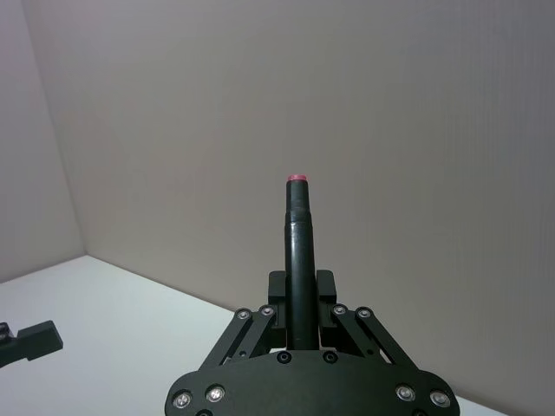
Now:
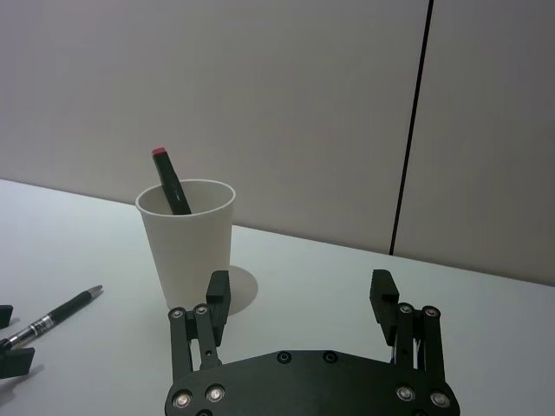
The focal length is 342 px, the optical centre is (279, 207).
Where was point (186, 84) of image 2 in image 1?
[310, 169]
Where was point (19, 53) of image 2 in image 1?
[144, 150]
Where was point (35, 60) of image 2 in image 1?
[155, 155]
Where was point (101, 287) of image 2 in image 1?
out of view
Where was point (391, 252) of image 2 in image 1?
out of view
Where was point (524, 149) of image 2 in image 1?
out of view
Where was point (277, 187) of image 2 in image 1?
[457, 322]
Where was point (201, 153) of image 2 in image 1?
[332, 261]
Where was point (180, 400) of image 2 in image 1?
on the gripper
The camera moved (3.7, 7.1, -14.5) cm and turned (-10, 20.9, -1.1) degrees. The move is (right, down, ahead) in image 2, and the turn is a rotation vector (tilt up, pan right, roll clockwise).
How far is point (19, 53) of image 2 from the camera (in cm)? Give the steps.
Match in image 1: (144, 150)
Lens distortion: small
Corrected for the turn = (144, 150) rotated by (10, -20.9, 1.1) degrees = (-46, 56)
Parallax in x = -46 - 19 = -65 px
Pixels from centre = -46 - 279 = -325 px
Depth = (focal length * move right - pixels from centre * move ahead) / parallax = (342 * 3.7 - (-325) * (-14.5)) / (-65) = (1265.4 - 4712.5) / (-65) = -3447.1 / (-65) = 53.0 cm
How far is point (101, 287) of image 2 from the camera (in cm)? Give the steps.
Match in image 1: out of view, so can't triangulate
Depth ≈ 35.9 cm
